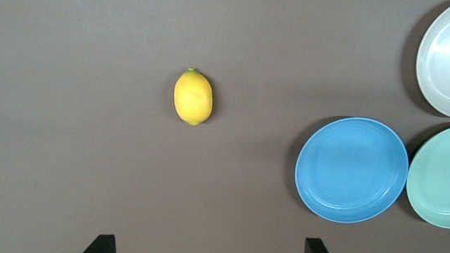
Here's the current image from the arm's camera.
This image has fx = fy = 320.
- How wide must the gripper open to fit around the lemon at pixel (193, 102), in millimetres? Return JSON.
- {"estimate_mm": 59}
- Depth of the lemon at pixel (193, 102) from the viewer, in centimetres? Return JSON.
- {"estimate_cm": 50.6}
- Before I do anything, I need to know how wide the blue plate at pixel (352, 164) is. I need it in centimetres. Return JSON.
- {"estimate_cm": 19.4}
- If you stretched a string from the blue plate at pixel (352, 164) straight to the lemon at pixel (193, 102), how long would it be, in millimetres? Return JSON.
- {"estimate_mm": 307}
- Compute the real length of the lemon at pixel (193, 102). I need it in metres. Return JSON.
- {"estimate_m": 0.092}
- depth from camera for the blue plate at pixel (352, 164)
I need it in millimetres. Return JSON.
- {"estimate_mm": 579}
